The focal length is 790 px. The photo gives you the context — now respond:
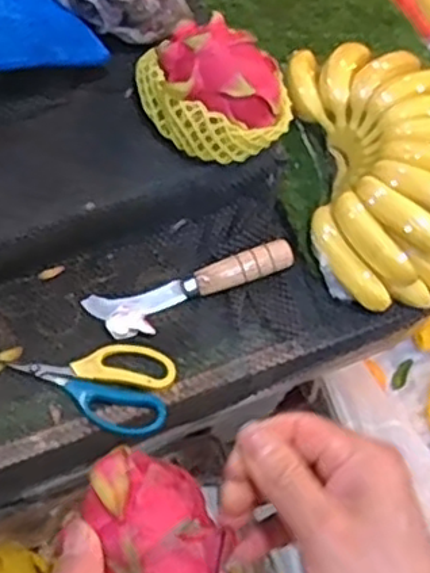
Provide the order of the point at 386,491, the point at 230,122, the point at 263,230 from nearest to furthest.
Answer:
the point at 386,491, the point at 230,122, the point at 263,230

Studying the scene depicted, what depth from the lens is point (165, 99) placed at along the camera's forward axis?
63.4cm

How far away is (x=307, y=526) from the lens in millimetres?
352

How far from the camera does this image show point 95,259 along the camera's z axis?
0.695 metres

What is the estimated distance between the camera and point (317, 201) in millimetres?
733

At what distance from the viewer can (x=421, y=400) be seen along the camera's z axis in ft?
3.962

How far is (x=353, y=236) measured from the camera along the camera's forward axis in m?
0.681

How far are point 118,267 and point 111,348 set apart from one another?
0.080 metres

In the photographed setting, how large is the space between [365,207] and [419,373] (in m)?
0.622

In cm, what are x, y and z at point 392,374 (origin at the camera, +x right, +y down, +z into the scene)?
(26.6, 13.2, 123.0)

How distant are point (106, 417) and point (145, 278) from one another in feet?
0.421

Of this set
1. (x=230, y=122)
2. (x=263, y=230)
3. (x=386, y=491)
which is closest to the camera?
(x=386, y=491)

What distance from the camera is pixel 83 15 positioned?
2.103 ft

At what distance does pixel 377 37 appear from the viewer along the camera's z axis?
83.9 centimetres

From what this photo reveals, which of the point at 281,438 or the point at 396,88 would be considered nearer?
the point at 281,438

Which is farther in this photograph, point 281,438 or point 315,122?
point 315,122

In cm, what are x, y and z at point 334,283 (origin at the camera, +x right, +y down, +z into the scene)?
(10.1, -0.3, 69.0)

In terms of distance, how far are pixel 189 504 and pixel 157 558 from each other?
3.4 cm

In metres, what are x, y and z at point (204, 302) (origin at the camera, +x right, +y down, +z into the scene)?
(-0.010, 0.014, 0.691)

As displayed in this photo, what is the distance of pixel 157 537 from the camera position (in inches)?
14.50

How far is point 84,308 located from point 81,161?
124mm

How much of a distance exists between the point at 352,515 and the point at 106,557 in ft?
0.366

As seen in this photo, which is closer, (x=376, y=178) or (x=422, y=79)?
(x=376, y=178)
